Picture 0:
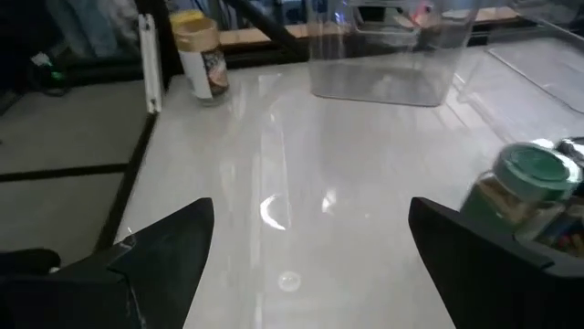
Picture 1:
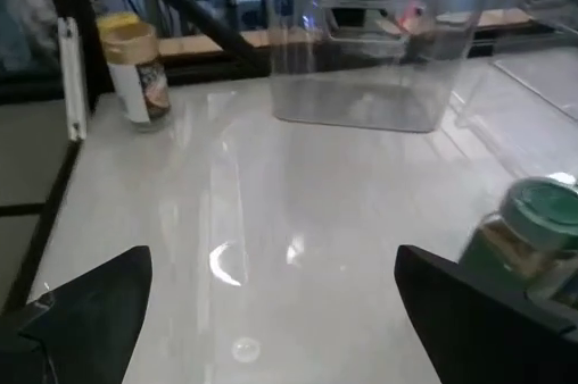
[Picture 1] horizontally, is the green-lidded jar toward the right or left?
Right.
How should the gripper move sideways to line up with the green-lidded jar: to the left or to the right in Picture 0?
Right.
